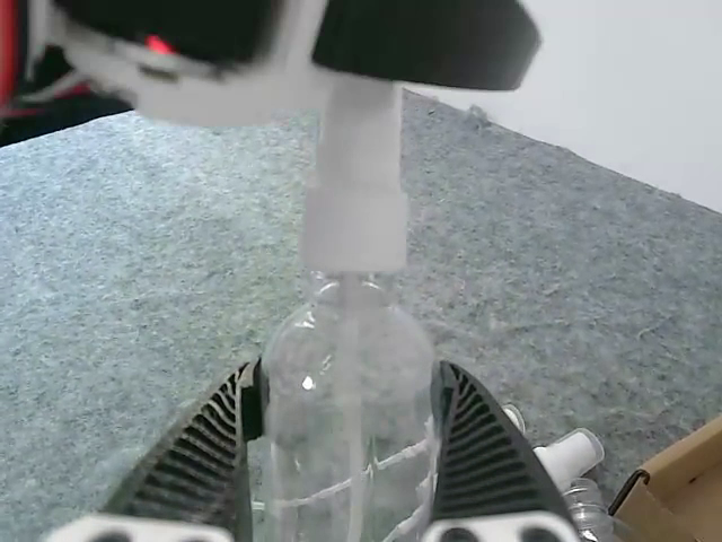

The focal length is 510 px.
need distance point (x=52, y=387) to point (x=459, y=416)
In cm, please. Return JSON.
{"value_cm": 31.7}
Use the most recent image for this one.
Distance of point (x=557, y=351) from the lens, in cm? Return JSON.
{"value_cm": 34.8}
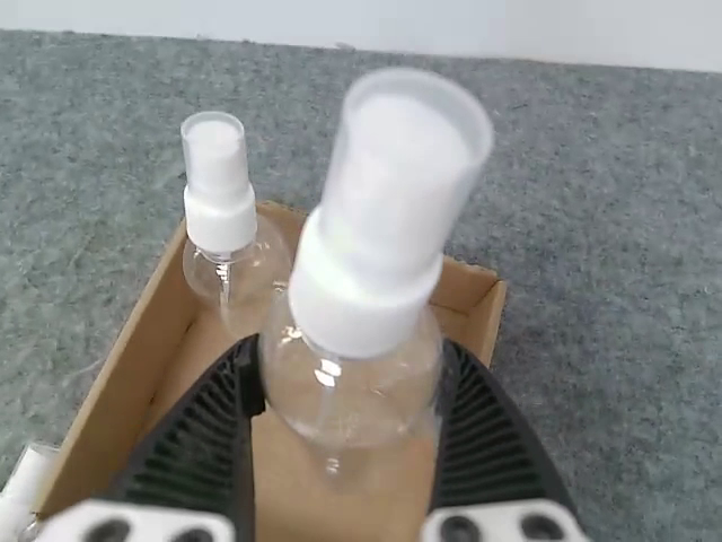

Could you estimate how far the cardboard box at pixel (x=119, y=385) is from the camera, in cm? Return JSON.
{"value_cm": 24.7}
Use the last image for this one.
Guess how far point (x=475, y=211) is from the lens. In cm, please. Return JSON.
{"value_cm": 33.6}
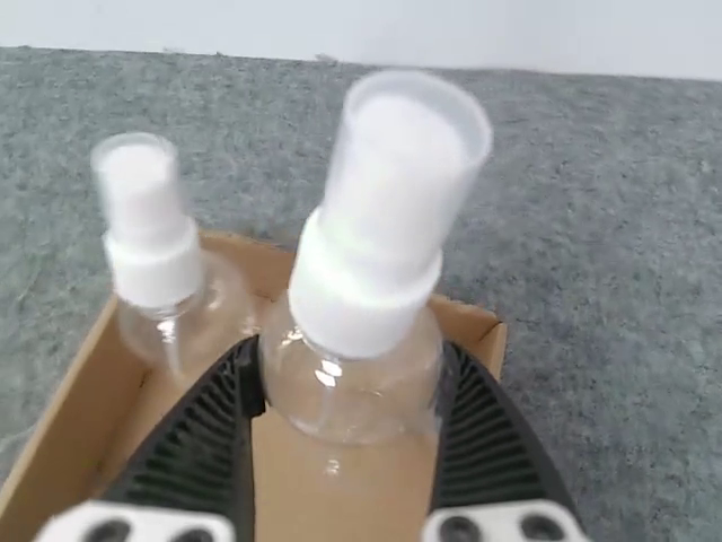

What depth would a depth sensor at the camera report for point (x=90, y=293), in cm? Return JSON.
{"value_cm": 27.9}
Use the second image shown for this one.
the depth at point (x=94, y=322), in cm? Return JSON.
{"value_cm": 29.2}
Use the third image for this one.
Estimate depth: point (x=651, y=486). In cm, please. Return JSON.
{"value_cm": 24.8}
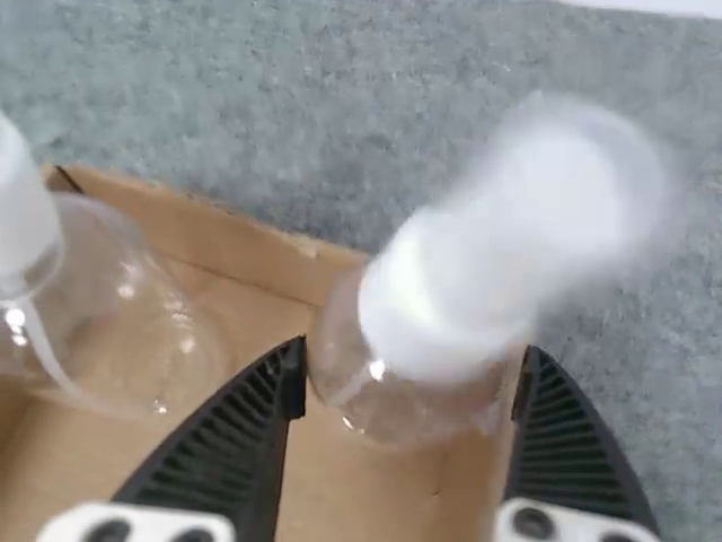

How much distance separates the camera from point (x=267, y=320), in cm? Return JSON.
{"value_cm": 23.6}
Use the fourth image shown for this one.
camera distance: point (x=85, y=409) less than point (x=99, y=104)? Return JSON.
{"value": true}
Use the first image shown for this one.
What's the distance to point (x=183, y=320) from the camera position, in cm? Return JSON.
{"value_cm": 36.1}
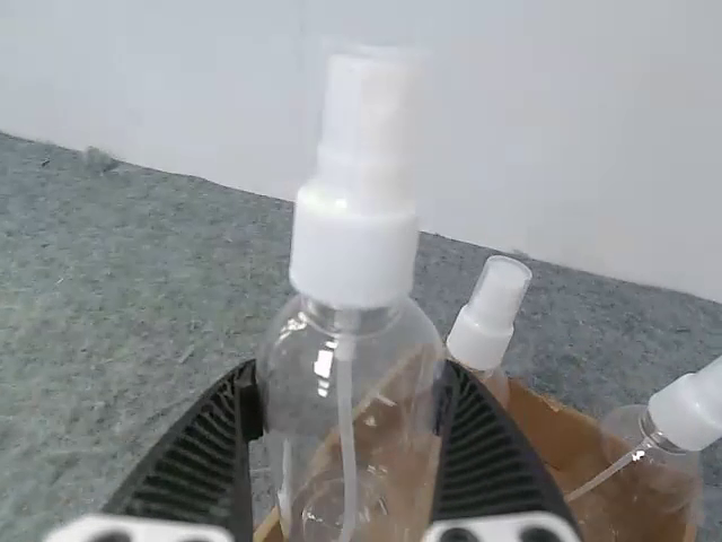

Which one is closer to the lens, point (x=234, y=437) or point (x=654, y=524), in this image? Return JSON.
{"value": "point (x=234, y=437)"}
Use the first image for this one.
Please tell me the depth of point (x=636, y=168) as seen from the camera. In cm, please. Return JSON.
{"value_cm": 54.9}
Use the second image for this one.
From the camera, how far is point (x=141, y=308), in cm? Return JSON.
{"value_cm": 25.4}
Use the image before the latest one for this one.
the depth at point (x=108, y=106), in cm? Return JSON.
{"value_cm": 28.0}
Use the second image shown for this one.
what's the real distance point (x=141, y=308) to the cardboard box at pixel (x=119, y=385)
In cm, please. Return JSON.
{"value_cm": 3.8}
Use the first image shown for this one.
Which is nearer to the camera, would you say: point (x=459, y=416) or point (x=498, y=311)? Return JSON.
{"value": "point (x=459, y=416)"}
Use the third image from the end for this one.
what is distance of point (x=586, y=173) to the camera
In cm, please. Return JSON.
{"value_cm": 32.8}
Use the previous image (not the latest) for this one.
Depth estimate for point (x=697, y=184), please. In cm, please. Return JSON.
{"value_cm": 28.0}
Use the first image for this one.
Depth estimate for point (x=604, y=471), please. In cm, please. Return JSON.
{"value_cm": 29.7}
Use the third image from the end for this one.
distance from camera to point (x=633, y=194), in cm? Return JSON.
{"value_cm": 31.7}
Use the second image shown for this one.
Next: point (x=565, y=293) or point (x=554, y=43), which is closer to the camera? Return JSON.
{"value": "point (x=565, y=293)"}
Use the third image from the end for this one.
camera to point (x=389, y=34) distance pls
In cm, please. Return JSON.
{"value_cm": 37.9}
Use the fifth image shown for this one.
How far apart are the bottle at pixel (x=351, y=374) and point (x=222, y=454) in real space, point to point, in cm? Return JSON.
{"value_cm": 3.1}
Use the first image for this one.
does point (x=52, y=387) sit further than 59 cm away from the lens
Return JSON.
{"value": false}
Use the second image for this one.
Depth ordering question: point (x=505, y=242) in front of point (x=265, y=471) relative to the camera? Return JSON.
{"value": false}
